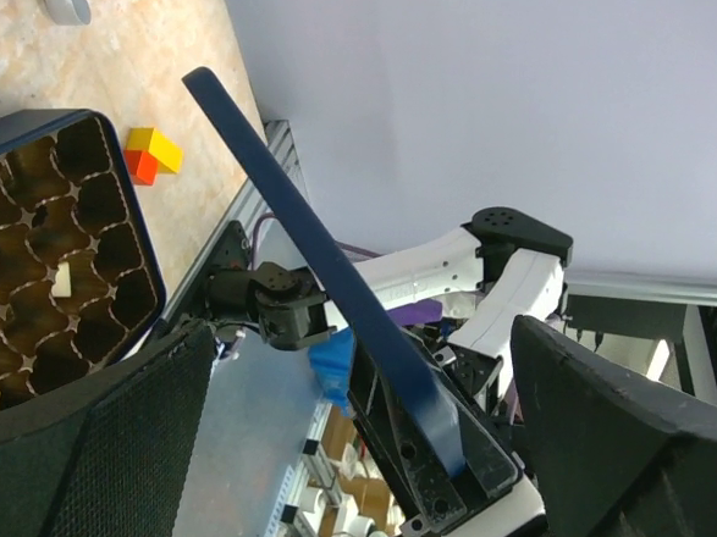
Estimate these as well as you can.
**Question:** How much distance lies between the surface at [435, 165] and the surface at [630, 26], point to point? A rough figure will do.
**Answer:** 0.31 meters

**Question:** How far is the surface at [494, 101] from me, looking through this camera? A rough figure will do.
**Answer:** 0.71 meters

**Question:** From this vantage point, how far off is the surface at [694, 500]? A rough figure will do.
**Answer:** 0.07 meters

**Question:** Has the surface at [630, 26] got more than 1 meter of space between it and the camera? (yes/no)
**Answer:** No

